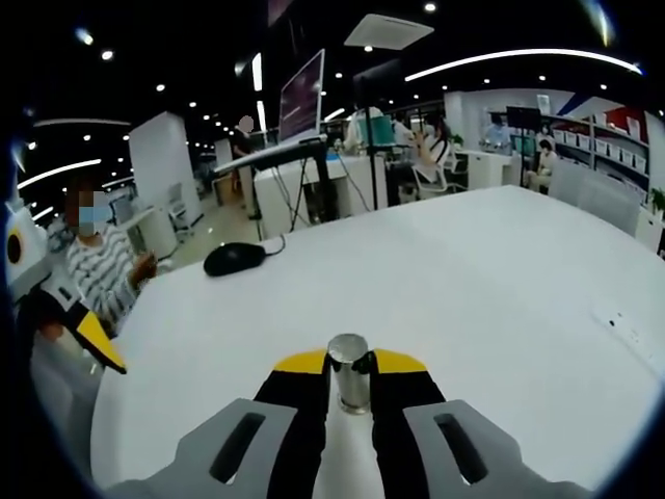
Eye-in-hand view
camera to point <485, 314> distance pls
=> ~0.6ft
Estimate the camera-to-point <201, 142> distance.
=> ~12.6ft
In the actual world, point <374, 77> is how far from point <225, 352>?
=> ~6.4ft
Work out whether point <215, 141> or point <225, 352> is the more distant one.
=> point <215, 141>
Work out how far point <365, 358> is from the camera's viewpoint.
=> ~0.3ft
